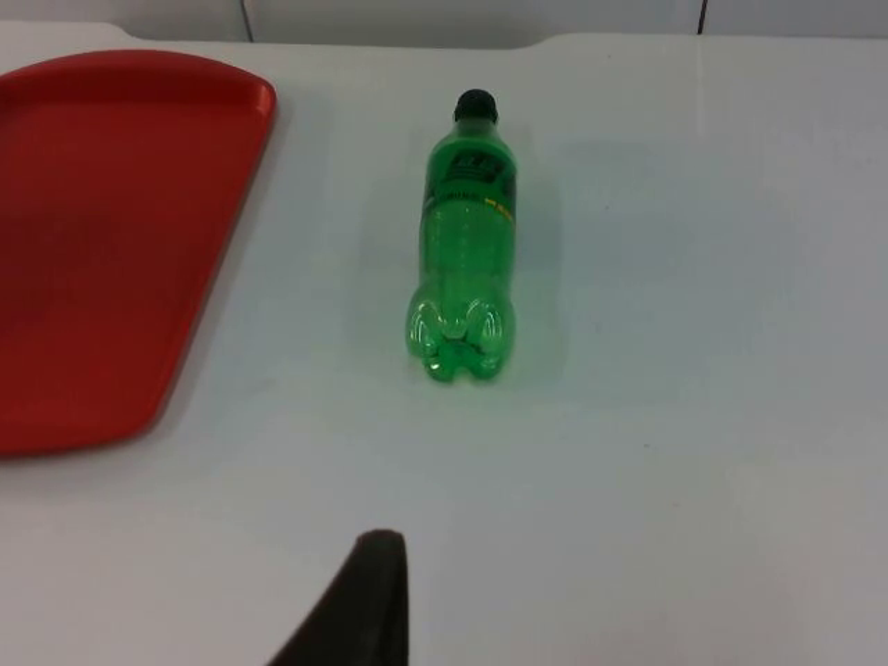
[request] Is the green bottle narrow enough for the robot's fingers, which open to 30 millimeters? Reply YES or NO.
[reply] NO
[request] Considering only the vertical axis of the image, is the green bottle down or up from the dark cap at column 476, row 103?
[reply] down
